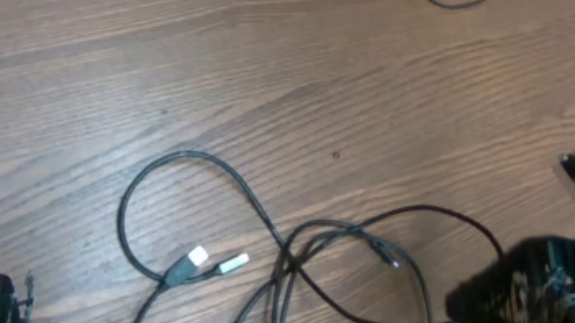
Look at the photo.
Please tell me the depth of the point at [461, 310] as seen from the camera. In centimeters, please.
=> approx. 34.3 cm
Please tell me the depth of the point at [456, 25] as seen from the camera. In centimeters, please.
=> approx. 66.1 cm
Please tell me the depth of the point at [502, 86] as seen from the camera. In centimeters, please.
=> approx. 66.8 cm
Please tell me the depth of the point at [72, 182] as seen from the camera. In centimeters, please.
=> approx. 45.3 cm
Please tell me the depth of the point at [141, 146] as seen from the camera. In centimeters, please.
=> approx. 48.1 cm
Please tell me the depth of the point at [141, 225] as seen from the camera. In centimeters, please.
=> approx. 46.8 cm
